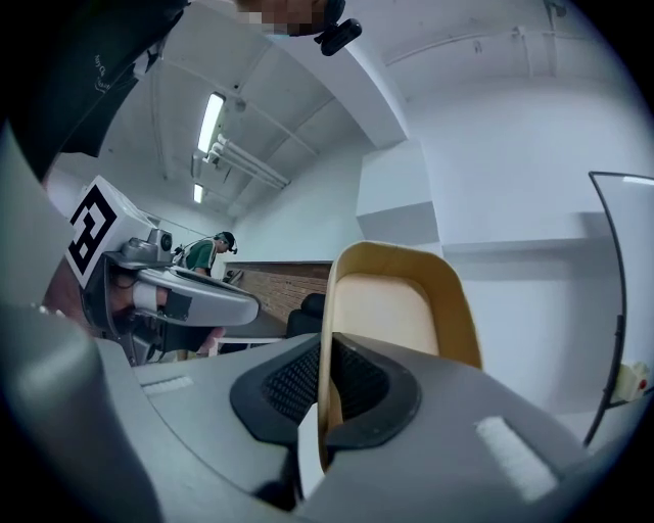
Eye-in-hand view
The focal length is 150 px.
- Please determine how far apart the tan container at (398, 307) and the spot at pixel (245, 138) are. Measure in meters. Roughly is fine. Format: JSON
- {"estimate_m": 3.0}
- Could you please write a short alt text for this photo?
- A fisheye view from a gripper holding a tan tray in a white room, with a person in the background.
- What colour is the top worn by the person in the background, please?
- Green
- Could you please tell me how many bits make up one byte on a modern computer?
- Eight bits
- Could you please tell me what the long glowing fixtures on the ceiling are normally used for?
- Lighting the room
